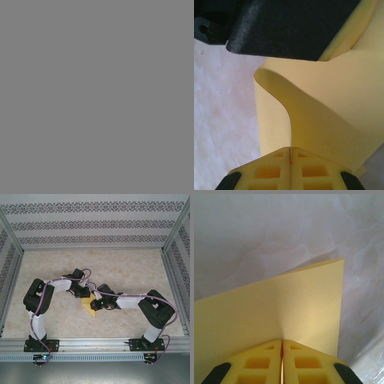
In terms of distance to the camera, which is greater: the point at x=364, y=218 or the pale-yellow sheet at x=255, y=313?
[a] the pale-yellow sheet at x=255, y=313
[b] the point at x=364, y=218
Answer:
b
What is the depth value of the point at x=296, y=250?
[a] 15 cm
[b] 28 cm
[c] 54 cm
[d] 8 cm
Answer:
d
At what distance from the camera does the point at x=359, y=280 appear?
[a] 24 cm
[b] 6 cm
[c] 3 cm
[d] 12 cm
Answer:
d
